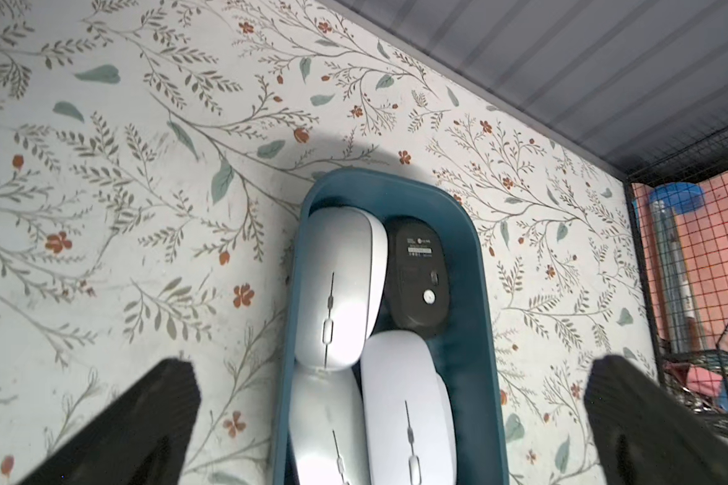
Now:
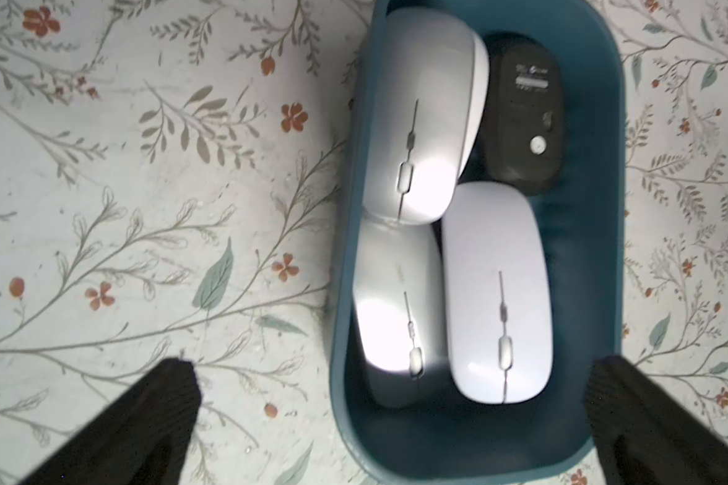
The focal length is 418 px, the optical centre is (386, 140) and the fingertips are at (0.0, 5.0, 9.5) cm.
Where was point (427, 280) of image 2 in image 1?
[352, 420]
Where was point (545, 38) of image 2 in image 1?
[426, 218]
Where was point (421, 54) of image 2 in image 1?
[336, 238]
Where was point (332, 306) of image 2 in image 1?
[273, 453]
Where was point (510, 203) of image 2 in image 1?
[411, 345]
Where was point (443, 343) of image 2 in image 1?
[367, 476]
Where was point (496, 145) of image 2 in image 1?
[397, 300]
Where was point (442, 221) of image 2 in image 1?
[360, 366]
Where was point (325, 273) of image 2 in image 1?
[268, 426]
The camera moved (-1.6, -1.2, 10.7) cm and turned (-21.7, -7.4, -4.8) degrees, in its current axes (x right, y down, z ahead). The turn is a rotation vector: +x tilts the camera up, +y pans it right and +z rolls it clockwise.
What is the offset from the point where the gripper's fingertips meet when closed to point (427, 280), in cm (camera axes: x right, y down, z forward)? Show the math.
Same point in image 1: (352, 420)
Lens distortion: small, but non-square pixels can throw off triangulation
Estimated depth ≈ 23.7 cm
Right of the camera ≈ 2.3 cm
Down from the camera ≈ 7.4 cm
From the fingertips = (right, down, depth) - fingertips = (2.3, 7.4, 23.7) - (0.0, 5.0, 9.5) = (2.3, 2.4, 14.2) cm
Between the fingers? no
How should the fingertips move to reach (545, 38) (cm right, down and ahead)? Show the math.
Same point in image 1: (426, 218)
Lens distortion: small
With the camera's turn undone = (426, 218) rotated by (21.7, 7.4, 4.8) degrees = (482, 63)
Parallax in x = 482 - 545 = -63 px
Pixels from centre = 482 - 386 = 96 px
Depth = (focal length × move right - pixels from centre × move ahead) / parallax = (418 × (-1.6) - 96 × 10.7) / (-63) = (-668.8 - 1027.2) / (-63) = -1696 / (-63) = 26.9 cm
Right of the camera ≈ 10.3 cm
Down from the camera ≈ -6.2 cm
From the fingertips = (right, down, depth) - fingertips = (10.3, -6.2, 26.9) - (0.0, 5.0, 9.5) = (10.3, -11.2, 17.4) cm
Between the fingers? no
